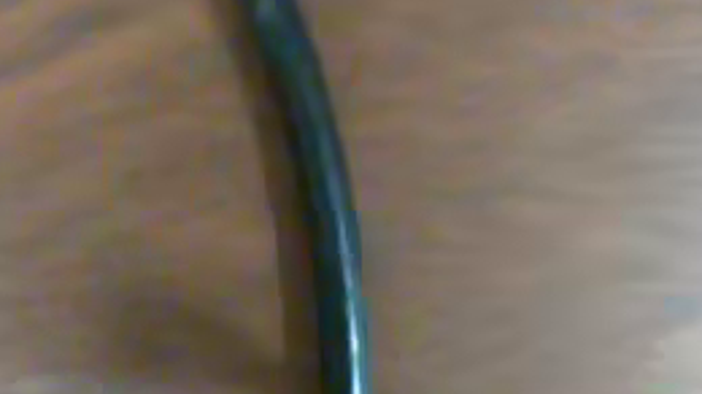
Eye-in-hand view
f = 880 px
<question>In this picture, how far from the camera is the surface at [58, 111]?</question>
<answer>Approximately 9.4 centimeters</answer>
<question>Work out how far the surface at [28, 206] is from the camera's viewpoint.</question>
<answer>Approximately 9.5 centimeters</answer>
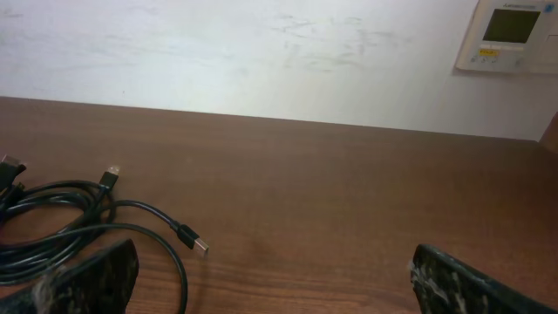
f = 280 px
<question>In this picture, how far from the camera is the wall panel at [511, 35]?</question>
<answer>Approximately 50.7 centimeters</answer>
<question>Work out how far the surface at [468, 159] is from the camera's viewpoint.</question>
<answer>Approximately 52.7 centimeters</answer>
